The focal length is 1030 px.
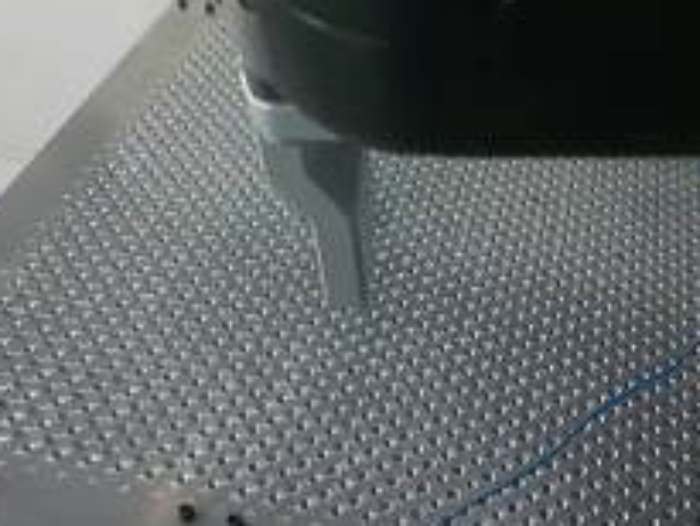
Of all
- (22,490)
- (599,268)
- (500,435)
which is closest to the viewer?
(22,490)

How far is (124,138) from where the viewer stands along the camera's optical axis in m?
0.956

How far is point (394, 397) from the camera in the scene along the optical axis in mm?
731

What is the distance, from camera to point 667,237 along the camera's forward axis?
88.4 cm

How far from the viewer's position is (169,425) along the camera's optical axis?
2.316 ft

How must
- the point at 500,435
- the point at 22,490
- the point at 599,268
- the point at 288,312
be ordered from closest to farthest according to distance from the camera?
the point at 22,490
the point at 500,435
the point at 288,312
the point at 599,268

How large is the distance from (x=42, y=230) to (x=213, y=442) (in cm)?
26.1

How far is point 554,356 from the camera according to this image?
0.768 meters

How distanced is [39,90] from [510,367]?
140.8 centimetres

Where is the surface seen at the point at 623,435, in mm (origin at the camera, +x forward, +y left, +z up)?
(711, -190, -121)

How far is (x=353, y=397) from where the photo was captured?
72.9 cm

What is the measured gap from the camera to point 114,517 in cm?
64.9

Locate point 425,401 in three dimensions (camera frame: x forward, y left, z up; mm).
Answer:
(730, -53, -97)

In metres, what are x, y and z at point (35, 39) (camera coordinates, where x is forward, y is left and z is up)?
(1.864, 0.537, 0.386)

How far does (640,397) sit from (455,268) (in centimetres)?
18.7

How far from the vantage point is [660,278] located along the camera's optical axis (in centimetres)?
84.3

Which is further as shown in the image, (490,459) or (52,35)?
(52,35)

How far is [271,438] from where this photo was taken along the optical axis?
2.292 feet

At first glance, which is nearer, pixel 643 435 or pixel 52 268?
pixel 643 435

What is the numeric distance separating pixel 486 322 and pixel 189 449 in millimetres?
243

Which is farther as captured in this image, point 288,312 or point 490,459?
point 288,312

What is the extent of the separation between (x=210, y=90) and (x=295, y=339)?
352 mm

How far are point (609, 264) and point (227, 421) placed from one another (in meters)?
0.347
